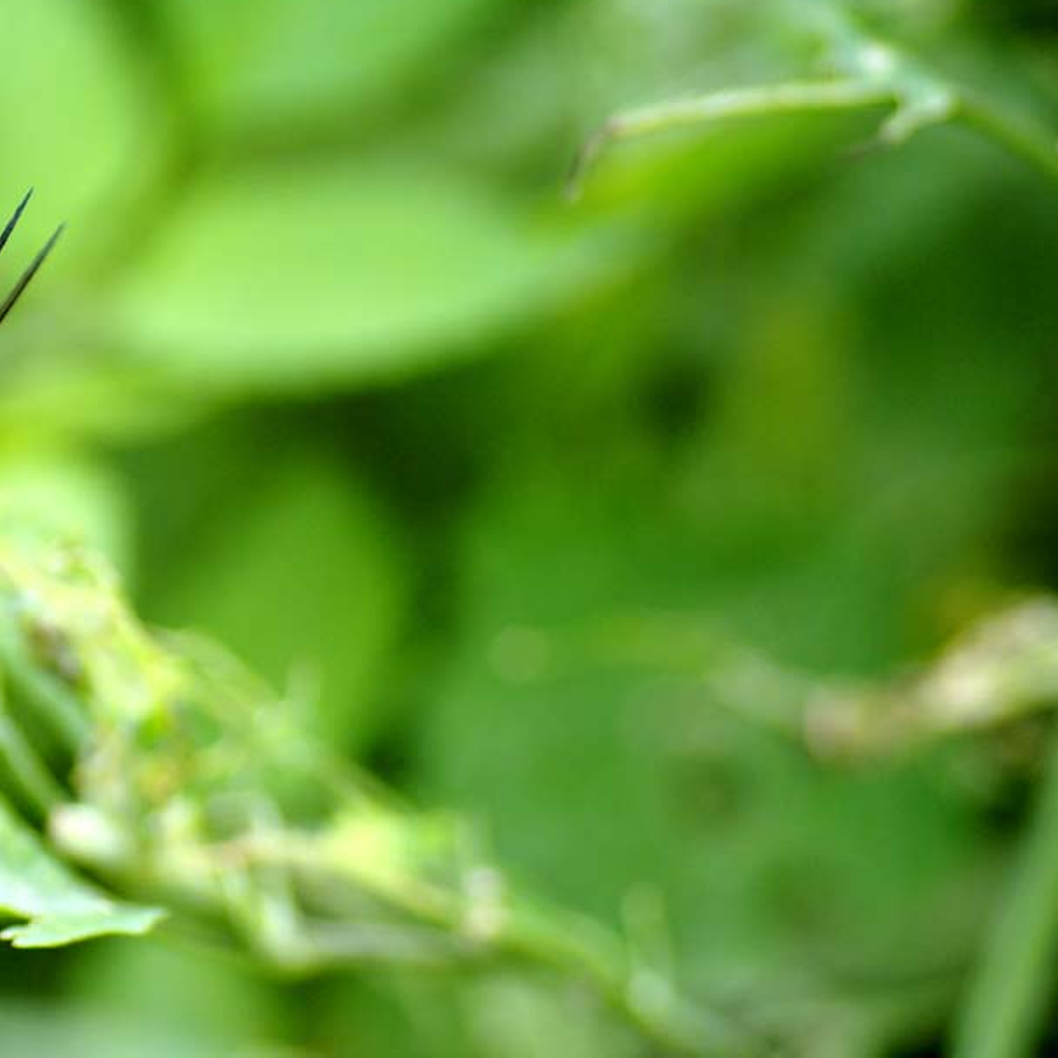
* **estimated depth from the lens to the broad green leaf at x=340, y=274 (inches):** 13.3
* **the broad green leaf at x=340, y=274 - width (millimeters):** 27
